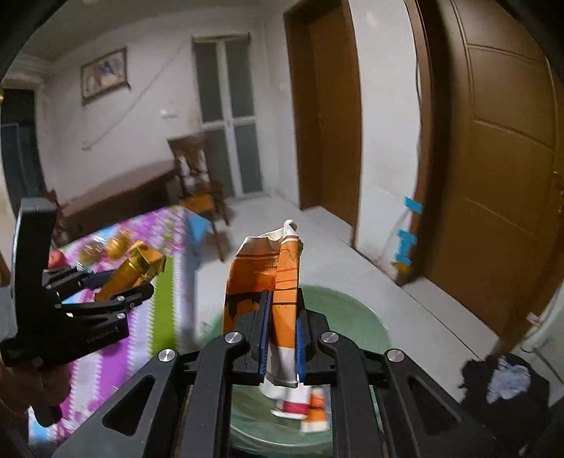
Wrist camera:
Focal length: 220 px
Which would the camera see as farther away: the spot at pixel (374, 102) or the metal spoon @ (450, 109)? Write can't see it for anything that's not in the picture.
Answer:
can't see it
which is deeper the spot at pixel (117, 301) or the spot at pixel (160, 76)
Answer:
The spot at pixel (160, 76).
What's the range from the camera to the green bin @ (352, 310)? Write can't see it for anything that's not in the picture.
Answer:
0.30 meters.
